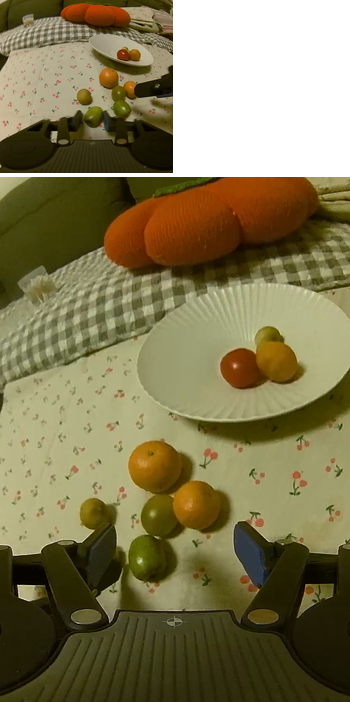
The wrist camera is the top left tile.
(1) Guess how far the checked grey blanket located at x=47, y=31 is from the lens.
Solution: 31.5cm
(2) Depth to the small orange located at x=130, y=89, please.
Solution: 17.8cm
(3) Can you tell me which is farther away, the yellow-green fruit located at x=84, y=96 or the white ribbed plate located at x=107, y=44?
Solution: The white ribbed plate
